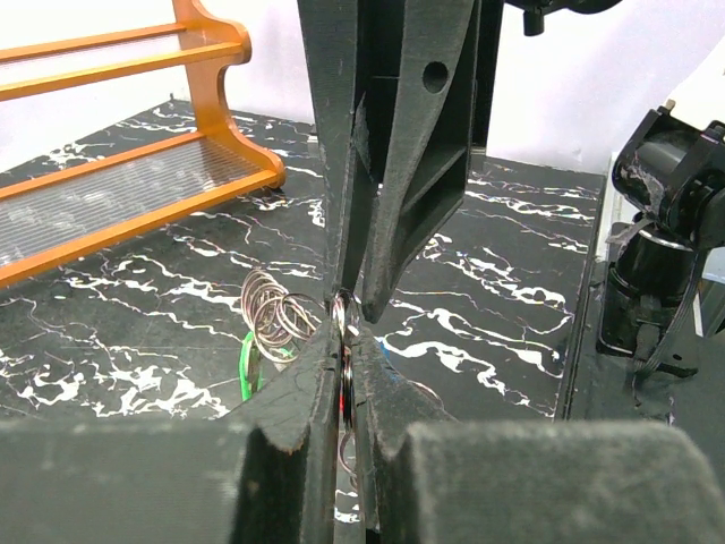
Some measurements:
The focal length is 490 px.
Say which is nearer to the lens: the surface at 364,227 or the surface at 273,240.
surface at 364,227

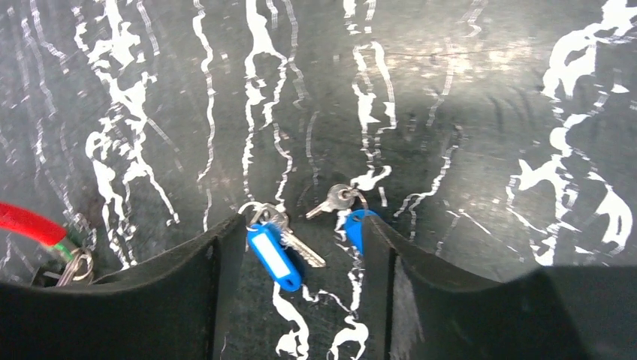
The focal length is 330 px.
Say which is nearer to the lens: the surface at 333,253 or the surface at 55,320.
surface at 55,320

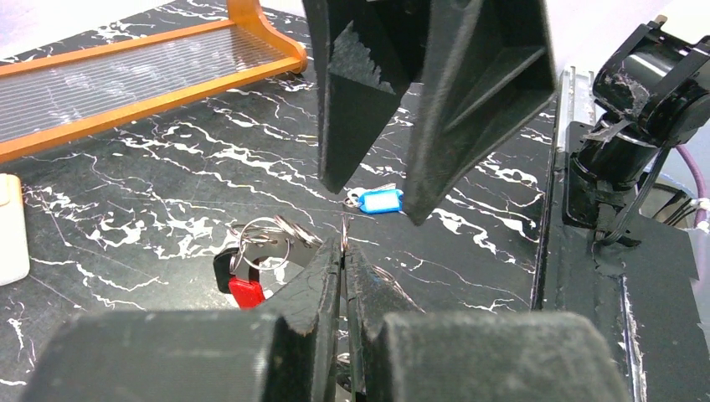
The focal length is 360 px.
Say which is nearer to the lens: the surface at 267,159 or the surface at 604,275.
surface at 604,275

